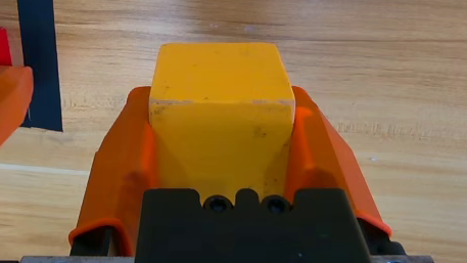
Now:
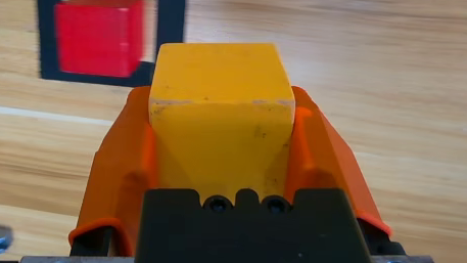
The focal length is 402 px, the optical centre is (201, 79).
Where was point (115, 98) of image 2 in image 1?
out of view
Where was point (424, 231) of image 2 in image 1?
out of view
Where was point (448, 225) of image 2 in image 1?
hidden
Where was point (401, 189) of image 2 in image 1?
hidden
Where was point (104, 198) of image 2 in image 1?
on the gripper
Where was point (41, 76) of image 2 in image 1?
out of view
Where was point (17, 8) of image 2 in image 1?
out of view
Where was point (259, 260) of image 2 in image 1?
on the gripper
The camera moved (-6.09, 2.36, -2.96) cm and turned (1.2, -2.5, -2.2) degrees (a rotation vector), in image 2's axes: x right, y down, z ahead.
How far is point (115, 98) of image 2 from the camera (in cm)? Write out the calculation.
Match in image 1: out of view, so can't triangulate
Depth by eye ≈ 28.2 cm
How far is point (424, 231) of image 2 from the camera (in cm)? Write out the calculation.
Match in image 1: out of view, so can't triangulate
Depth by eye ≈ 29.1 cm
